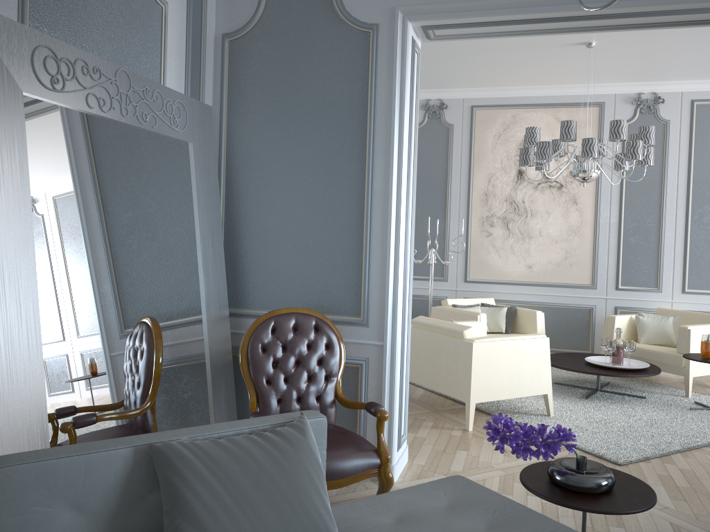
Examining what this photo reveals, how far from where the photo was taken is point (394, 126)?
289 centimetres

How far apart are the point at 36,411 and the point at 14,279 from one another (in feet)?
1.32

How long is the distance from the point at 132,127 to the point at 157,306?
725 millimetres

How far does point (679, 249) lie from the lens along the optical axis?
19.3 ft

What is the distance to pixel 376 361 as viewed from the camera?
9.66ft

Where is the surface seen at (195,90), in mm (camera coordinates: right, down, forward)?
(-773, -802, 2988)

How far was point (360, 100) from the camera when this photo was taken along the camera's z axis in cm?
295

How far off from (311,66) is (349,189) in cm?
64

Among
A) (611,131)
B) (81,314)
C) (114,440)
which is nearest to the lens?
(114,440)

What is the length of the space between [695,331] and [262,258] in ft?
12.0

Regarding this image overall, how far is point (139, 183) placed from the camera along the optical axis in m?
2.45

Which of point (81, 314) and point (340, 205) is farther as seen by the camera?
point (340, 205)

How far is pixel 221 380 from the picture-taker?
2.93 meters

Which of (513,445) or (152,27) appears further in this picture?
(152,27)

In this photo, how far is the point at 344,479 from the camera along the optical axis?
2.39 metres

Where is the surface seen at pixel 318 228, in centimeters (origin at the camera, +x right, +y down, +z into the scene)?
(-18, -13, 301)

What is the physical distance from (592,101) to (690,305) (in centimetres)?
218

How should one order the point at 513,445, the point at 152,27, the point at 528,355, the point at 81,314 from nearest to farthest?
the point at 513,445 → the point at 81,314 → the point at 152,27 → the point at 528,355

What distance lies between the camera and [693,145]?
5.82 meters

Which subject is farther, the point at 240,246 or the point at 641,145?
the point at 641,145

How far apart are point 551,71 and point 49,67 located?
4656 millimetres

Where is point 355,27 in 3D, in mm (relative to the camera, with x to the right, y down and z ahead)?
(2, -1091, 2941)

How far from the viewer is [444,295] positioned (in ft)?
21.3
